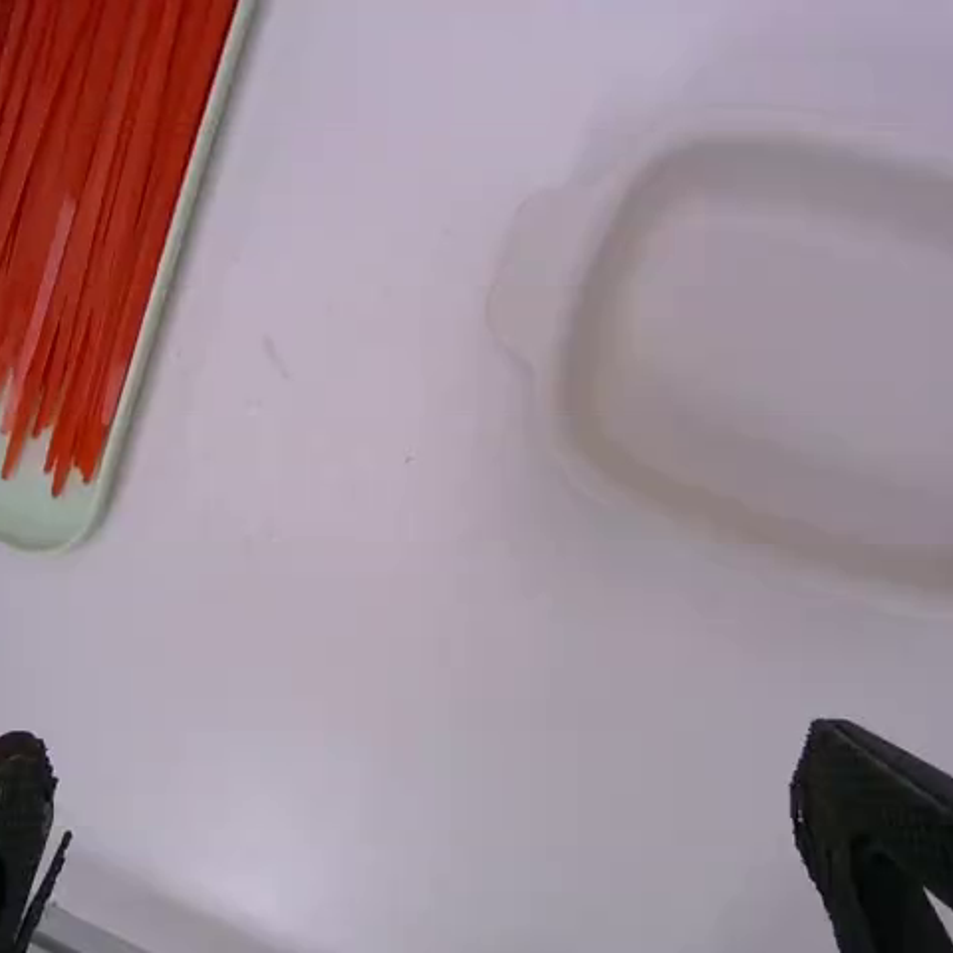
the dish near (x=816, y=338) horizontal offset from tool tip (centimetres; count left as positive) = -14
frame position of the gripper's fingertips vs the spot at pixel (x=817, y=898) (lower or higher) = higher
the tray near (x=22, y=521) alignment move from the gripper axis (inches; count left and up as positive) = (+7, -4)
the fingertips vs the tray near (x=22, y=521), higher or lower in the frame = lower
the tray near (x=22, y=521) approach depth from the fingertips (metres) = 0.24
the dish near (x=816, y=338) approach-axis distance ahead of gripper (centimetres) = 21
